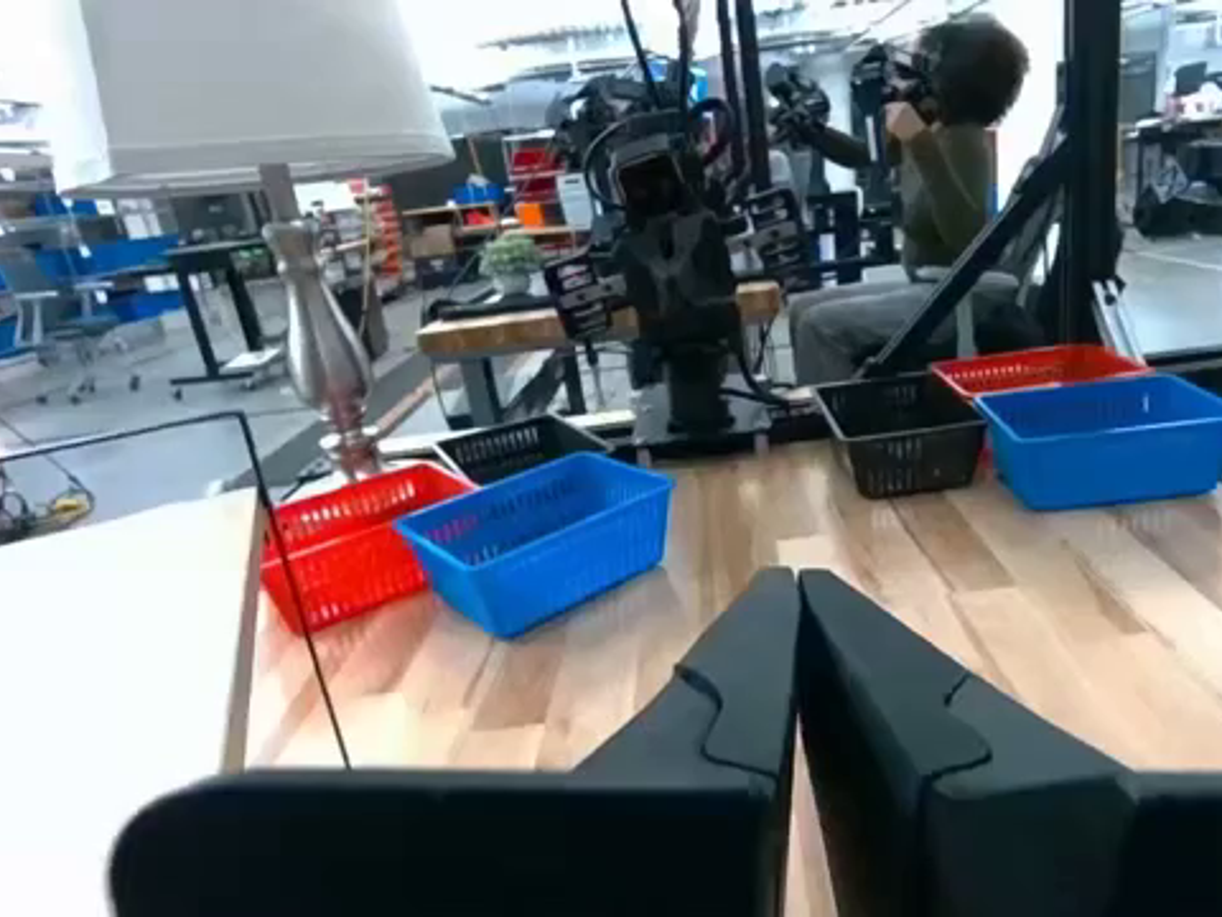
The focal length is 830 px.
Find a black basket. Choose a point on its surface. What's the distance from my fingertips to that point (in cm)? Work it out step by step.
Where the fingertips would meet: pixel (810, 610), depth ~ 11.0 cm
Black basket: pixel (922, 454), depth ~ 62.1 cm
Ahead = object depth - fingertip depth = 62.1 - 11.0 = 51.1 cm
Right of the fingertips ~ 13.2 cm
Down from the fingertips ~ -2.8 cm
Distance = sqrt(ahead**2 + right**2 + down**2) = sqrt(51.1**2 + 13.2**2 + (-2.8)**2) = 52.9 cm
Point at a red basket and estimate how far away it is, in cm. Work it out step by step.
Pixel: (1080, 357)
Edges: (945, 381), (1124, 357)
Size in the image = sqrt((1124 - 945)**2 + (381 - 357)**2) = 181 px
Physical size ~ 14.9 cm
Distance from the camera = focal length * physical size / size in the image = 830 * 14.9 / 181 = 68.3 cm
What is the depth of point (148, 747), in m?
0.196
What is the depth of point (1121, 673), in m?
0.408
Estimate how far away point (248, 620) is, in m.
0.256
